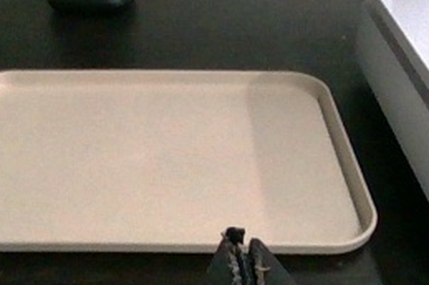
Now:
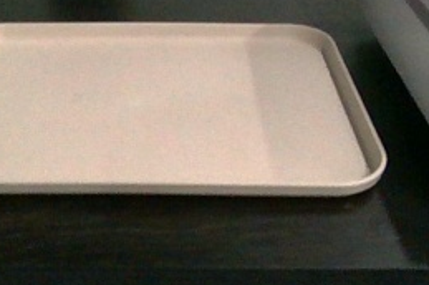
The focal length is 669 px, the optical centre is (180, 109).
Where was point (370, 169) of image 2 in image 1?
[361, 227]
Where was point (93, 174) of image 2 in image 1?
[100, 230]
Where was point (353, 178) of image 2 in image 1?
[345, 236]
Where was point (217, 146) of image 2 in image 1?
[217, 201]
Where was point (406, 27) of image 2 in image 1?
[397, 84]
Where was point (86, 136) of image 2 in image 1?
[93, 190]
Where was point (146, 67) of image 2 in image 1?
[149, 116]
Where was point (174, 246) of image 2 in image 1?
out of view
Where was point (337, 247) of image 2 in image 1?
out of view
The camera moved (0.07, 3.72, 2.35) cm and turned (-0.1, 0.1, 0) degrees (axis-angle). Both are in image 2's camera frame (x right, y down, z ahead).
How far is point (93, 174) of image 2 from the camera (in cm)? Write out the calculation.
Same point in image 1: (100, 230)
Lens distortion: small
Without the rotation = (100, 230) rotated by (0.1, -0.1, 0) degrees = (99, 229)
Disparity in y = 229 - 174 = 55 px
Pixels from centre = 229 - 109 = 120 px
Depth = (focal length * move down - pixels from centre * move ahead) / disparity = (669 * 3.72 - 120 * 2.35) / 55 = (2488.68 - 282) / 55 = 2206.68 / 55 = 40.1 cm
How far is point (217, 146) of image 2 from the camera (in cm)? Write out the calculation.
Same point in image 1: (217, 201)
Lens distortion: small
Without the rotation = (217, 201) rotated by (0.1, -0.1, 0) degrees = (216, 200)
Disparity in y = 200 - 146 = 54 px
Pixels from centre = 200 - 109 = 91 px
Depth = (focal length * move down - pixels from centre * move ahead) / disparity = (669 * 3.72 - 91 * 2.35) / 54 = (2488.68 - 213.85) / 54 = 2274.83 / 54 = 42.1 cm
